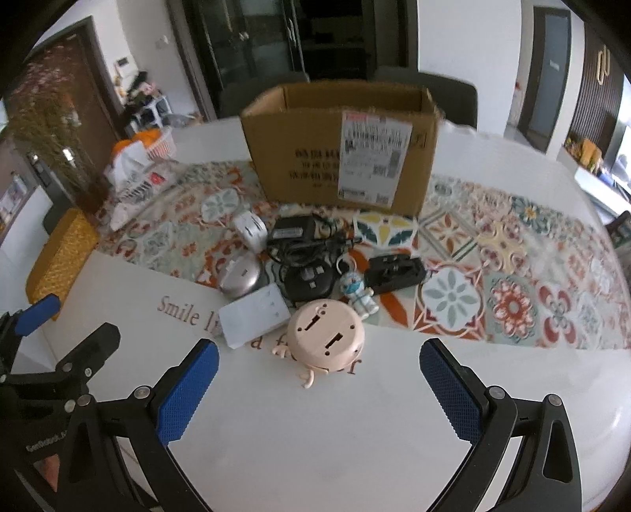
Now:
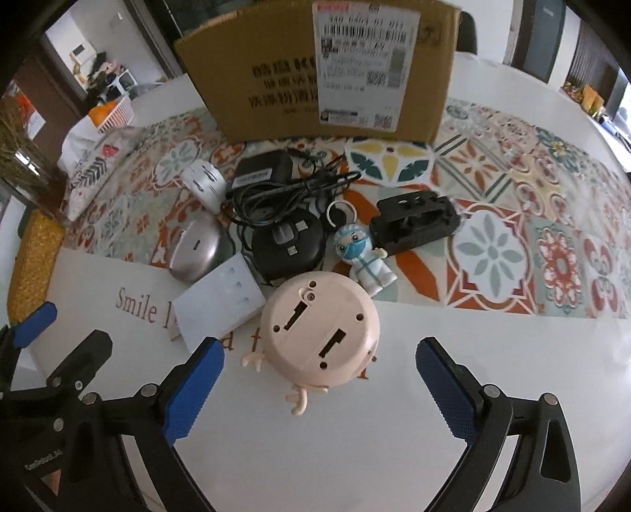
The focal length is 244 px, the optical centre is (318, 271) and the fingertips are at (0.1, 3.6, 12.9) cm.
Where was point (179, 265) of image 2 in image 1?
[229, 286]
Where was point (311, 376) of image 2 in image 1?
[318, 360]
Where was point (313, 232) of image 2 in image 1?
[327, 275]
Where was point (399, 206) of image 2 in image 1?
[382, 262]
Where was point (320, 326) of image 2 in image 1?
[327, 330]
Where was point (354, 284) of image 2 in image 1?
[351, 309]
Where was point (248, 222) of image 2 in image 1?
[286, 263]
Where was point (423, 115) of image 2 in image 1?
[410, 197]
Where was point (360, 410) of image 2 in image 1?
[348, 395]
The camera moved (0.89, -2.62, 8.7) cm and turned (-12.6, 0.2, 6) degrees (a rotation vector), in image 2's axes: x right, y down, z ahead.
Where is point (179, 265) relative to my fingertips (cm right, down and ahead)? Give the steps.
Same point in image 1: (229, 286)
Lens distortion: too large to triangulate
Depth ≈ 17.4 cm
Right of the camera ≈ -11.3 cm
Down from the camera ≈ -0.5 cm
From the fingertips = (right, down, depth) - fingertips = (-11.3, -0.5, 17.4) - (0.1, 3.6, 12.9) = (-11.4, -4.1, 4.5) cm
Would closing now pinch that exact spot? no
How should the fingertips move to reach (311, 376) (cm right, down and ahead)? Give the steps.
Same point in image 1: (318, 360)
Lens distortion: small
Corrected for the turn = (318, 360) rotated by (12.6, -0.2, -6) degrees = (323, 303)
Disparity in y = 303 - 376 = -73 px
Pixels from centre = 303 - 271 = 32 px
Depth = (focal length * move down - pixels from centre * move ahead) / disparity = (244 * (-2.62) - 32 * 8.7) / (-73) = (-639.28 - 278.4) / (-73) = -917.68 / (-73) = 12.6 cm
Right of the camera ≈ -0.4 cm
Down from the camera ≈ 5.8 cm
From the fingertips = (right, down, depth) - fingertips = (-0.4, 5.8, 12.6) - (0.1, 3.6, 12.9) = (-0.5, 2.2, -0.3) cm
Would closing now pinch that exact spot? no
